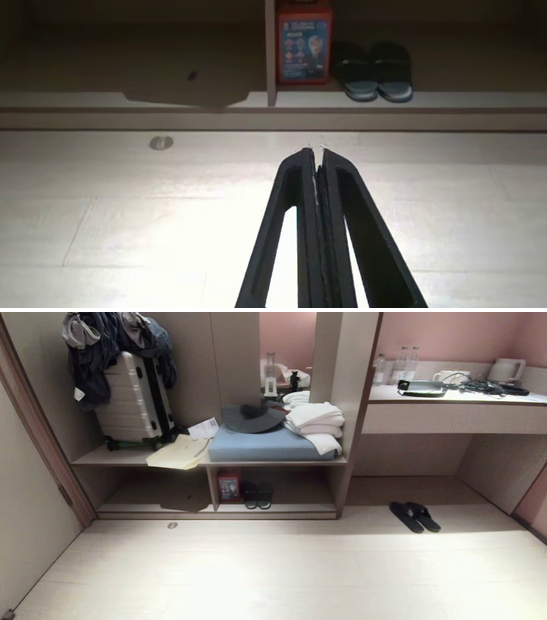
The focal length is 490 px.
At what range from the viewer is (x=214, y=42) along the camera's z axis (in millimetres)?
1494

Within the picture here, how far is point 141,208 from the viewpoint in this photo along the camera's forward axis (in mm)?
1064

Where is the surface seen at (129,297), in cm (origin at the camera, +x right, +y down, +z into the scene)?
(-26.4, 26.2, 88.6)

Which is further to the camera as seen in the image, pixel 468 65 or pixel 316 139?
pixel 468 65

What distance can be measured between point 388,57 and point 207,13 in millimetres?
598

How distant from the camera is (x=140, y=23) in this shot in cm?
160.4

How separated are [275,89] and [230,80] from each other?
0.175 meters

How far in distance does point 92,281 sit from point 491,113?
0.997 meters

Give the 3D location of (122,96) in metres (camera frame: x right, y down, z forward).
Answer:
(-0.392, -0.149, 1.286)

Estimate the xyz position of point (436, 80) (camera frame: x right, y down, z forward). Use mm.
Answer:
(434, -195, 1320)

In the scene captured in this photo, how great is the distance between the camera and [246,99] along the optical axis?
1.262 m

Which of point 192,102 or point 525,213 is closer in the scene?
point 525,213

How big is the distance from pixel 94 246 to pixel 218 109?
0.453m

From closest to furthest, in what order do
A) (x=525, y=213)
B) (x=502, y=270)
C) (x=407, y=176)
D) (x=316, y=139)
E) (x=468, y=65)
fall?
(x=502, y=270)
(x=525, y=213)
(x=407, y=176)
(x=316, y=139)
(x=468, y=65)

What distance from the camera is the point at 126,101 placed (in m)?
1.268

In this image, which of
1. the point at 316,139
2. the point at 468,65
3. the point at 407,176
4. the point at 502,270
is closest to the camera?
the point at 502,270

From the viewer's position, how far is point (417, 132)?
1266 millimetres

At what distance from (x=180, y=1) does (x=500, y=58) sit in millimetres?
965

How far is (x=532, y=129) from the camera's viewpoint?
4.108 feet

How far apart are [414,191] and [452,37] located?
633 mm

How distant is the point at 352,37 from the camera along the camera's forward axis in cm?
151.6

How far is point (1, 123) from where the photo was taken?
1.284m

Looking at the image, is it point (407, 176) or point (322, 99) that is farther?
point (322, 99)
